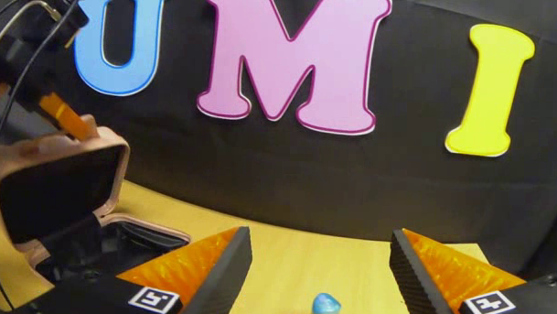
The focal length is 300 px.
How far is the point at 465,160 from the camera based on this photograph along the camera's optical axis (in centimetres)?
51.2

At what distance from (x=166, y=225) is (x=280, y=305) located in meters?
0.38

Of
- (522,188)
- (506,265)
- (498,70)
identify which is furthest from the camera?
(506,265)

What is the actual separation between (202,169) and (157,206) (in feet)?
0.78

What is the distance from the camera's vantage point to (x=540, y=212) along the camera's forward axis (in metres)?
0.52

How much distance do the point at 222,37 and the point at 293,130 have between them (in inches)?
9.93

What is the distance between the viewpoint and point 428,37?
436 mm

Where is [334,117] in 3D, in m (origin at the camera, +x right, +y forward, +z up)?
(0.104, 0.535, 0.083)

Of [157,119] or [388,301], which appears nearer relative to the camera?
[388,301]

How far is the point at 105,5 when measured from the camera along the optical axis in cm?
53.5

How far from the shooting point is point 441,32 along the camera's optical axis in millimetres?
426

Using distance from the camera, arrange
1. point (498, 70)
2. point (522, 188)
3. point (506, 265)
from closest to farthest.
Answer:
point (498, 70) < point (522, 188) < point (506, 265)

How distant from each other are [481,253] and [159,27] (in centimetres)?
99.2

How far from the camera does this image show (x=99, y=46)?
1.913 feet

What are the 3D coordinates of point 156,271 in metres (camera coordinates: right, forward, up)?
(-0.051, 0.104, -0.055)

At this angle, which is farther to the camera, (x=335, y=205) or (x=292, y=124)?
(x=335, y=205)

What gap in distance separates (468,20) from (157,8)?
25.64 inches

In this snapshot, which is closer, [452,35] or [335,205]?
[452,35]

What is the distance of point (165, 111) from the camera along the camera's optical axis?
2.071 feet

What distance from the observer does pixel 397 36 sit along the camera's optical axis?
449 millimetres

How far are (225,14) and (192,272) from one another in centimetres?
54.5

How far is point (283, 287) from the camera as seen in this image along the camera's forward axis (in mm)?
535

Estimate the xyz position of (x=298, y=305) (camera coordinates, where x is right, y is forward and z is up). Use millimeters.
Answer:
(25, 486, -321)
